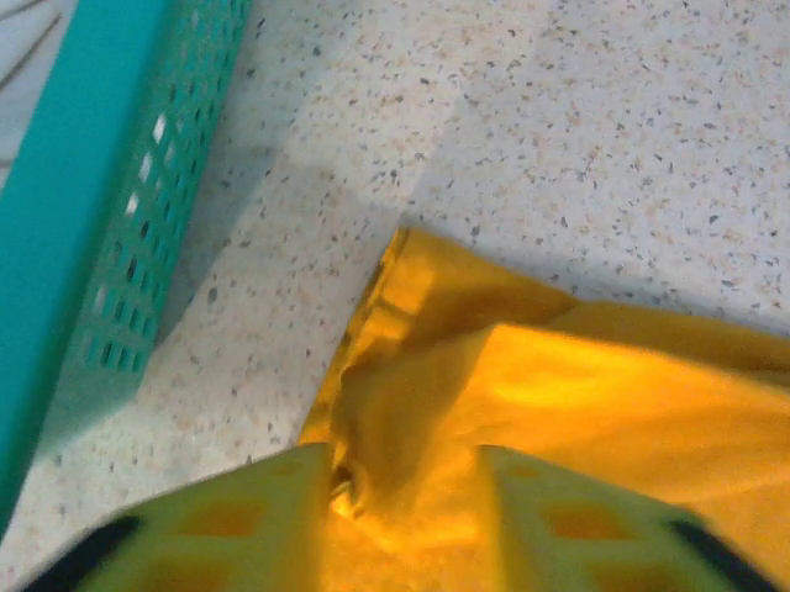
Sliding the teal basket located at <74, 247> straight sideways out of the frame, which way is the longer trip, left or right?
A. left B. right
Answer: B.
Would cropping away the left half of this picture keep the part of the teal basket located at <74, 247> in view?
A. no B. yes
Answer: A.
